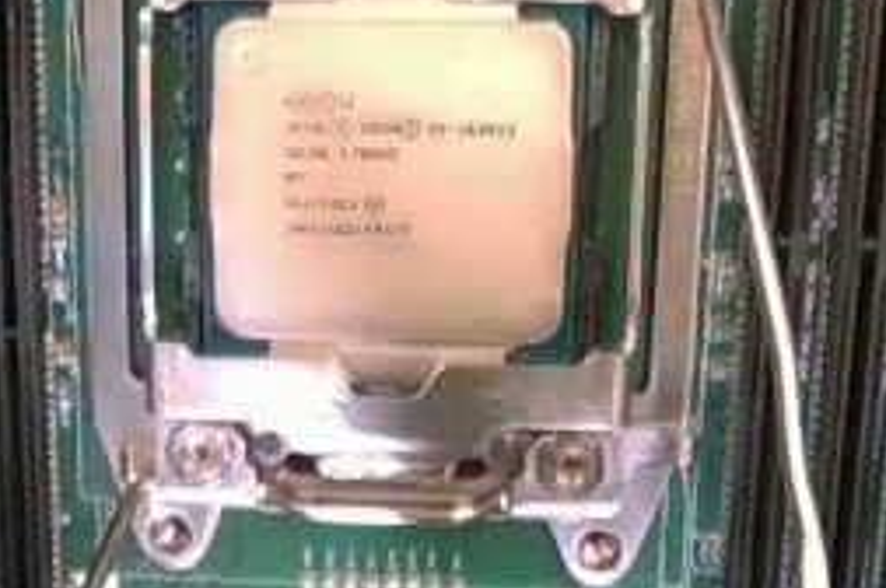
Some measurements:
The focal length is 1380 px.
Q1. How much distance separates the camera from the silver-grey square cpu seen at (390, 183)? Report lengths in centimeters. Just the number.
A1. 16.3

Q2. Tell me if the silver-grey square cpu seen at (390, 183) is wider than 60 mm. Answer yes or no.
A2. no

